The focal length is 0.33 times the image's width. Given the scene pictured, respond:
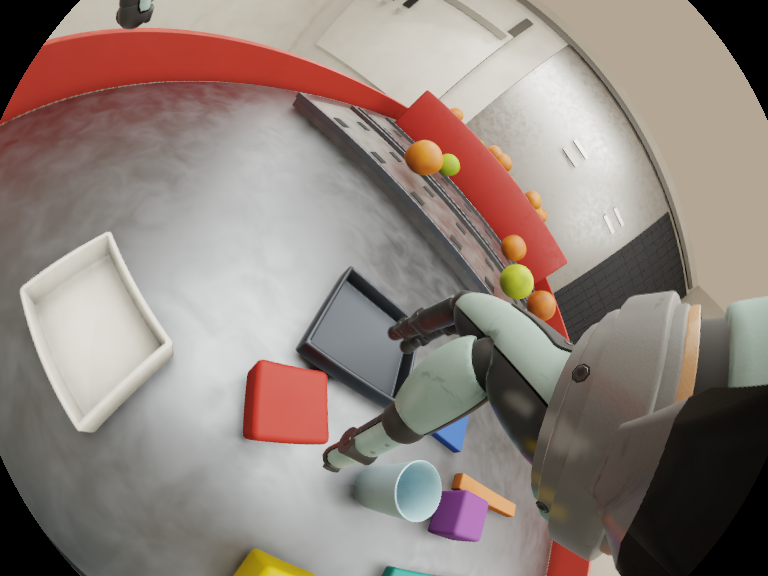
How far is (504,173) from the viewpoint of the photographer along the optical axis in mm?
1092

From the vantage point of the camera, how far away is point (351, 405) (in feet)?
0.909

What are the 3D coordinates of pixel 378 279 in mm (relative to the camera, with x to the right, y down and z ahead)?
(-10, -15, 440)

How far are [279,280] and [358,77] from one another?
3.211 metres

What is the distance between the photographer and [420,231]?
662mm

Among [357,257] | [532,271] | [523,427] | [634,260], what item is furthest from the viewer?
[634,260]

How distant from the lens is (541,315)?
0.805 meters

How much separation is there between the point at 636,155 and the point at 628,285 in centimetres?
167.0

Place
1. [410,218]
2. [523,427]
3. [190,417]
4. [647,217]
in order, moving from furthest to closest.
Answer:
1. [647,217]
2. [410,218]
3. [190,417]
4. [523,427]

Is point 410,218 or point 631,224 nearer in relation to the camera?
point 410,218

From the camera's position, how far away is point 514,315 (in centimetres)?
7.6

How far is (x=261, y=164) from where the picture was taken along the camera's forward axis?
383 millimetres

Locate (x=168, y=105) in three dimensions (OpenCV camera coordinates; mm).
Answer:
(-429, -363, 273)

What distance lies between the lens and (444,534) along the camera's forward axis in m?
0.206

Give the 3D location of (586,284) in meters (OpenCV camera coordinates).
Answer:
(2.596, -0.045, 2.511)

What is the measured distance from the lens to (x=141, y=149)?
8.33 inches

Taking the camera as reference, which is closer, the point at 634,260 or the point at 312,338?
the point at 312,338

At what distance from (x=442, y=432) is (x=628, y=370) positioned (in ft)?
1.197

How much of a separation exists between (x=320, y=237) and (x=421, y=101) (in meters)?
1.143

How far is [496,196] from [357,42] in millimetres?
2743

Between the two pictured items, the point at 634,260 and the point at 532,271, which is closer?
the point at 532,271

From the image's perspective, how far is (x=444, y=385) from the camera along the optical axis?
0.072 metres

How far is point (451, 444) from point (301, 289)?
0.316 m
